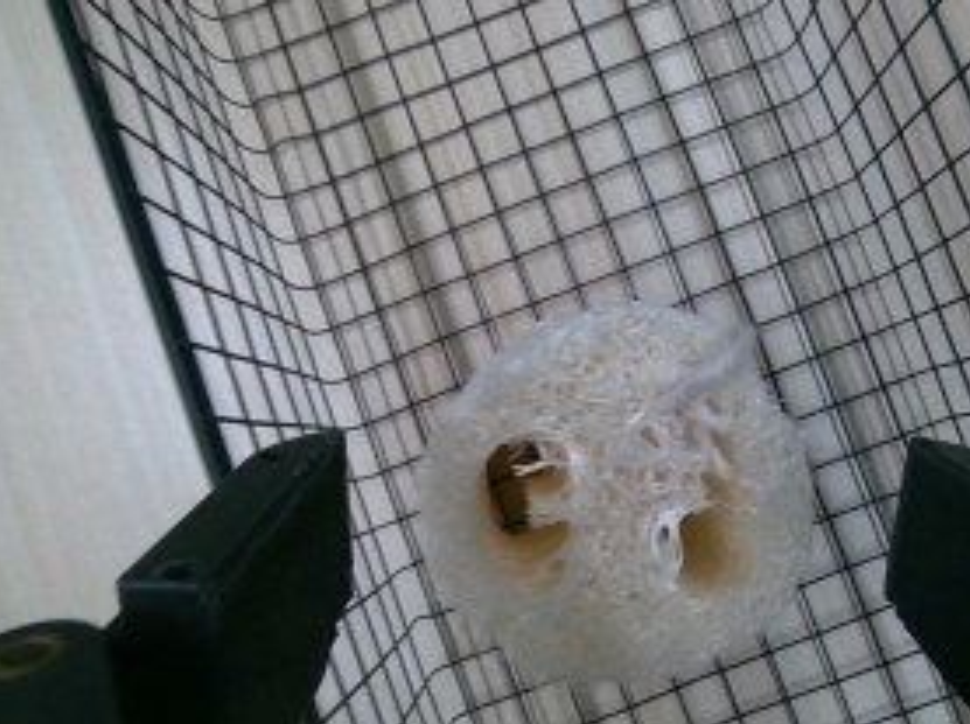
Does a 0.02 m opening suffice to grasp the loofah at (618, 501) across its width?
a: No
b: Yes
a
